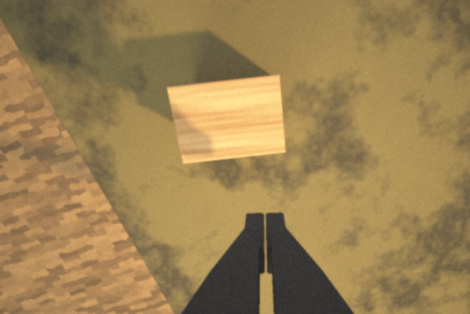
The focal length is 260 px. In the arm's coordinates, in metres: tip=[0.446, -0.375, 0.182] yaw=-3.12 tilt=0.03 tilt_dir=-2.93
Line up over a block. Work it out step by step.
Block: at (228, 118)
Where the gripper would land: (260, 152)
Offset right in the image ~ -0.019 m
Offset up in the image ~ 0.040 m
Image right, in the arm's axes = (cos(yaw), sin(yaw)) = (cos(-3.12), sin(-3.12)) = (-1.000, -0.022)
Image up, in the arm's axes = (-sin(yaw), cos(yaw)) = (0.022, -1.000)
Move = offset right * image right + offset up * image up = -0.019 * (-1.000, -0.022) + 0.040 * (0.022, -1.000) = (0.020, -0.040) m
Target = tip + move = (0.446, -0.375) + (0.020, -0.040) = (0.466, -0.415) m
Length of the move = sqrt(0.020**2 + (-0.040)**2) = 0.045 m
Lined up before the move (within 0.02 m)? 0.045 >= 0.02, so no
